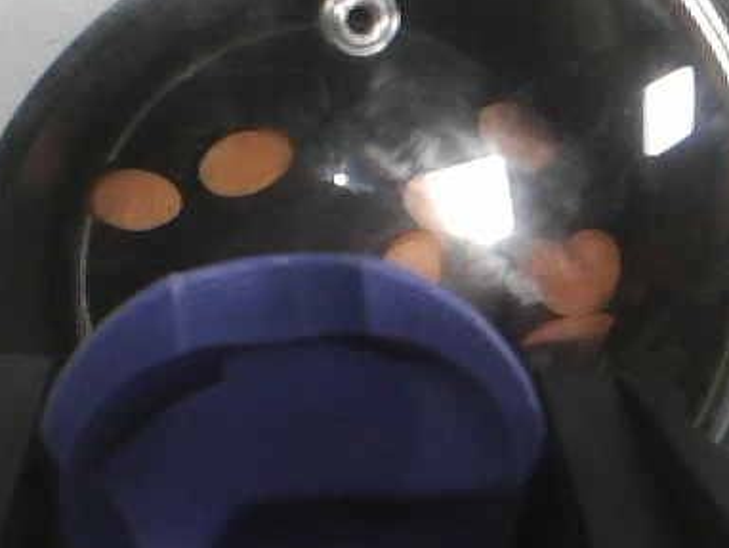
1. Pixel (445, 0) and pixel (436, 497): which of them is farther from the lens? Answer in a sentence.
Of the pair pixel (445, 0) and pixel (436, 497), the one farther out is pixel (445, 0).
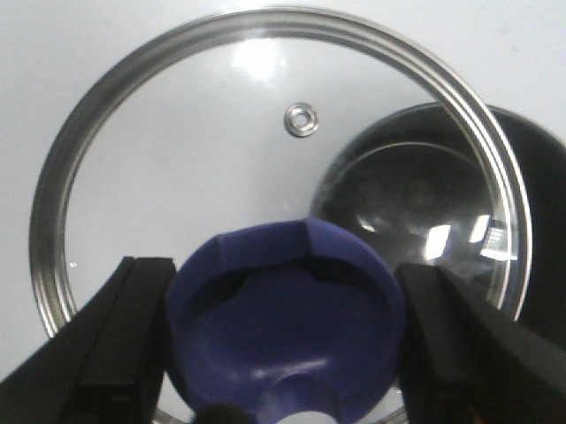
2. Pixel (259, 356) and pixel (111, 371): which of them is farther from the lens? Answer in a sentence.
Of the pair pixel (259, 356) and pixel (111, 371), the one farther out is pixel (259, 356).
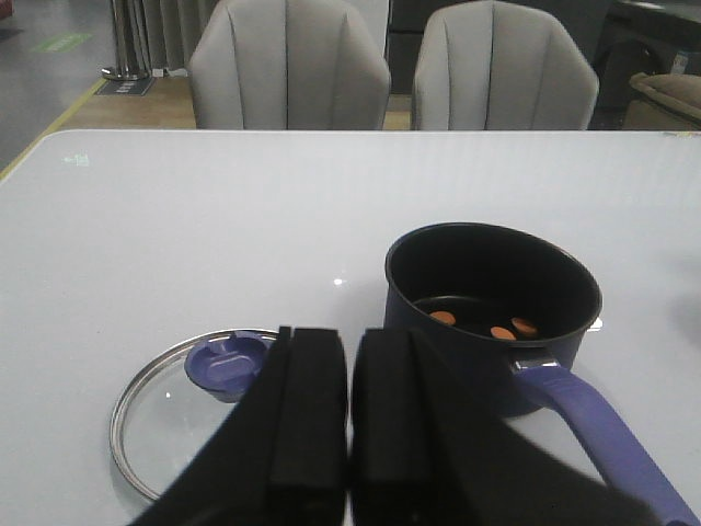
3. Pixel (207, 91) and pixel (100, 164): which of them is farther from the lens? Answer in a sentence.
Of the pair pixel (207, 91) and pixel (100, 164), the one farther out is pixel (207, 91).
